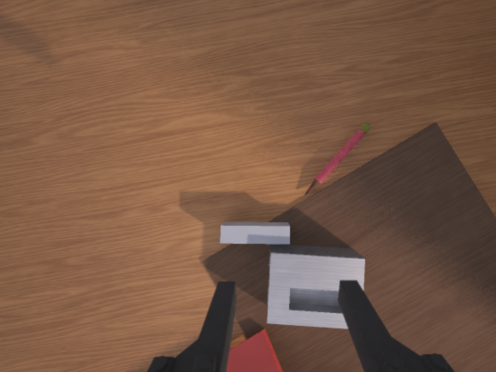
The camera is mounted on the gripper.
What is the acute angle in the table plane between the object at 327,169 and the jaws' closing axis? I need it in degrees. 47
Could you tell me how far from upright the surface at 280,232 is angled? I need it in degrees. 90
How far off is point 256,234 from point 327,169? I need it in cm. 9.1
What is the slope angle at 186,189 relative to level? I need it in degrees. 0
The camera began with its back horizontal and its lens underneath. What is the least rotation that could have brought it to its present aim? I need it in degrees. 6
